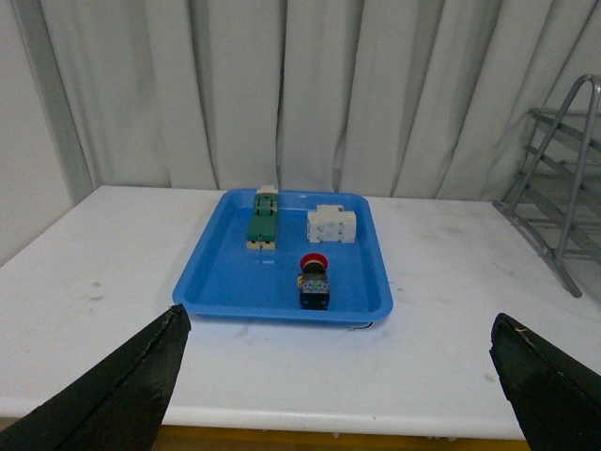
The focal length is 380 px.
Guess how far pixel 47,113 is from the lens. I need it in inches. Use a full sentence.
In this image, the depth of pixel 47,113 is roughly 24.4 in.
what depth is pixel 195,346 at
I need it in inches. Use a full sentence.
Pixel 195,346 has a depth from the camera of 16.5 in.
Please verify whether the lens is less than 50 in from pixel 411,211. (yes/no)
Yes
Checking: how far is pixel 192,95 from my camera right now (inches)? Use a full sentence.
Relative to the camera, pixel 192,95 sits at a depth of 25.3 in.
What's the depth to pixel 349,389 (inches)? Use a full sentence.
Measured from the camera, pixel 349,389 is 14.8 in away.
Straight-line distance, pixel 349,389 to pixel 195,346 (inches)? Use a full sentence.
Going straight from pixel 349,389 to pixel 195,346 covers 6.9 in.
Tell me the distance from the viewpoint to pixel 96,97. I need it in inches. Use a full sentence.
The image puts pixel 96,97 at a depth of 25.7 in.
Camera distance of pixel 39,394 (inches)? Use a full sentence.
From the viewpoint of this photo, pixel 39,394 is 14.3 in away.
